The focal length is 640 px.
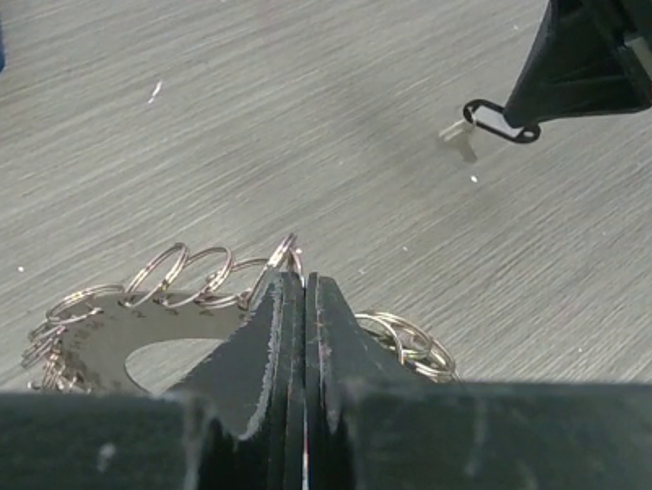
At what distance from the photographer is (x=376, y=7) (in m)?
0.53

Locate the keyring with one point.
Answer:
(142, 295)

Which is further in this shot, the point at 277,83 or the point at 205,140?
the point at 277,83

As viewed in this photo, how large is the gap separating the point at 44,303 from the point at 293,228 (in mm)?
157

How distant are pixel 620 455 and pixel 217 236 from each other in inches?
15.14

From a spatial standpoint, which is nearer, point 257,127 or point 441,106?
point 257,127

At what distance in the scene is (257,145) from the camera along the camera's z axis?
44.6 cm

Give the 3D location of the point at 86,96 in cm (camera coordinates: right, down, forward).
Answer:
(-17.2, -10.6, 44.9)

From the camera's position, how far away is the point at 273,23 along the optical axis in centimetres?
50.5

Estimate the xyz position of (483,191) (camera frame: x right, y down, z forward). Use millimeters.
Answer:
(111, -38, 449)

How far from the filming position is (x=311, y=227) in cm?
41.9

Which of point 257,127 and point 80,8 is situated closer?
point 257,127

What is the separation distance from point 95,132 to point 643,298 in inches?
15.16

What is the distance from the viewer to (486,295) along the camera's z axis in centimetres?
41.0

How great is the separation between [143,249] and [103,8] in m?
0.22

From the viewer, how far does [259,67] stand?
0.48 metres

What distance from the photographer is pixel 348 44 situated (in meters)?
0.50

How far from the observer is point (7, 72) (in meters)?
0.45
